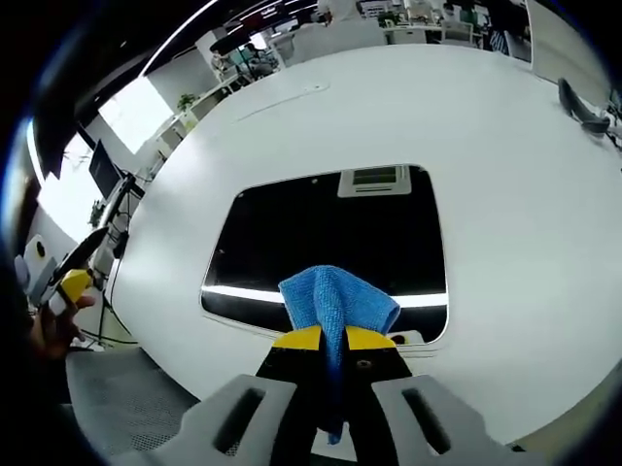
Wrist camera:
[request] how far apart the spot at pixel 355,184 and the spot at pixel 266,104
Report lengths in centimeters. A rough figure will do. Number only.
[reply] 41
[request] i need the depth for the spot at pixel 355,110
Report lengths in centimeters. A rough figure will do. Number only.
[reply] 28
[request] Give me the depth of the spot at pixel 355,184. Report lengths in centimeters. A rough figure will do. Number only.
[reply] 19
